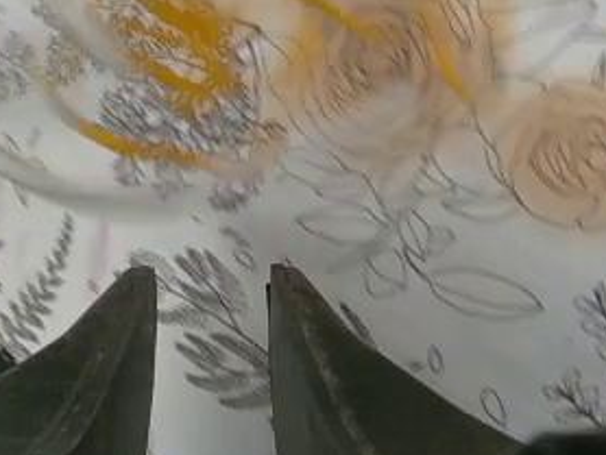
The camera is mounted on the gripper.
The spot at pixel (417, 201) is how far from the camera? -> 17.0 centimetres.
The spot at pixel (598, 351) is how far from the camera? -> 15.6 centimetres.
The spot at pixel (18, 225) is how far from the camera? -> 20.7 centimetres.
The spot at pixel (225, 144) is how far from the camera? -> 18.6 centimetres.
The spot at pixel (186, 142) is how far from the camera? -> 18.9 centimetres.
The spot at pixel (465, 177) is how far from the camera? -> 16.6 centimetres.
